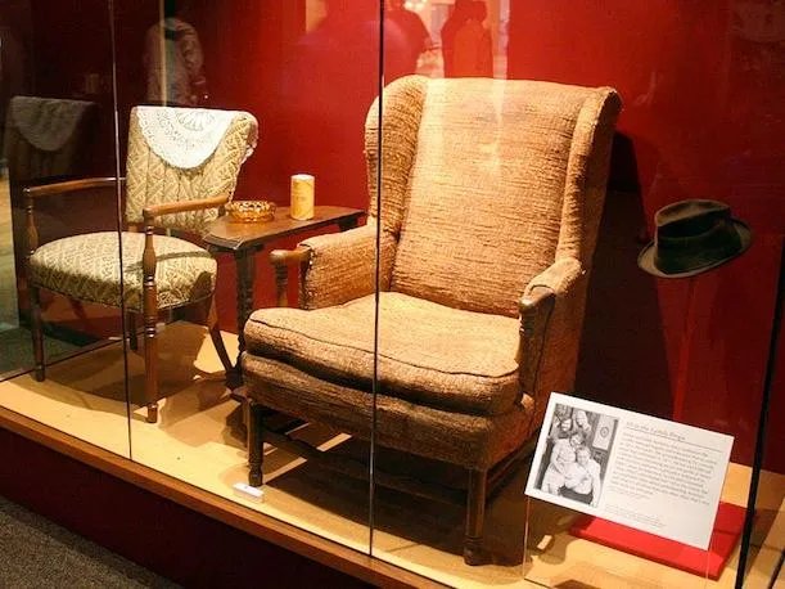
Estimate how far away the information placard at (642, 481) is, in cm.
169.5
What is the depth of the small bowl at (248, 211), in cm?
246.3
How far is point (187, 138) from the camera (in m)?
2.666
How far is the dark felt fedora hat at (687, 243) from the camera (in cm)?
170.2
